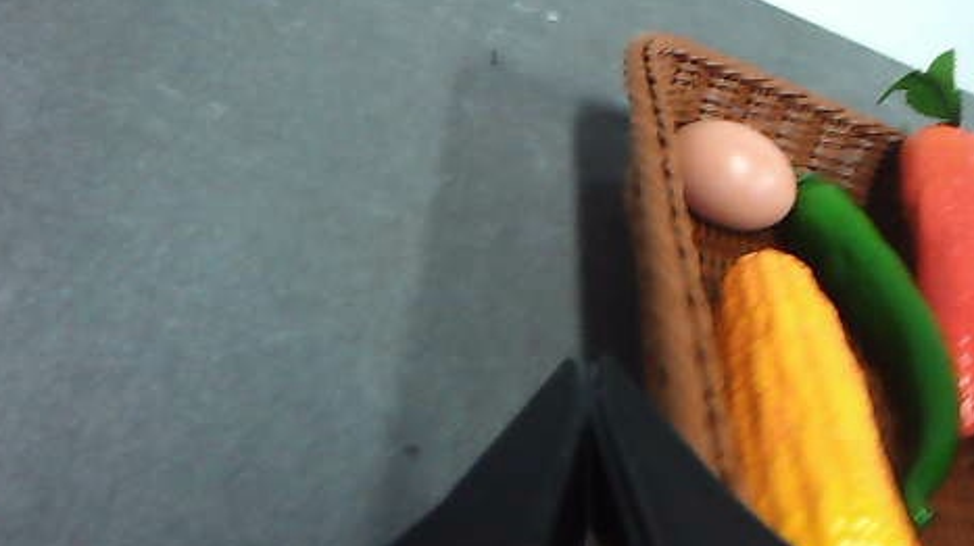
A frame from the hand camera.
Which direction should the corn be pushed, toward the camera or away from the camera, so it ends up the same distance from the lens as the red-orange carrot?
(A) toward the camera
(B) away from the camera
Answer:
B
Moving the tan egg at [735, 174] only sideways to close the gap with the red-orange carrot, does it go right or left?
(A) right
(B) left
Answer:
A
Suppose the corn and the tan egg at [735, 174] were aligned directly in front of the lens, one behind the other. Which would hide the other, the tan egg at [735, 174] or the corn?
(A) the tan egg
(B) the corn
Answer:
B
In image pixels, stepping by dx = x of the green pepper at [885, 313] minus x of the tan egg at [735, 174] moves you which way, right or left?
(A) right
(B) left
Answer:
A
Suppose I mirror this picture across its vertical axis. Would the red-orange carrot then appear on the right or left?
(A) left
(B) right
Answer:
A
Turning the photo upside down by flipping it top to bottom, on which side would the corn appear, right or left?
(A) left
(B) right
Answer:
B
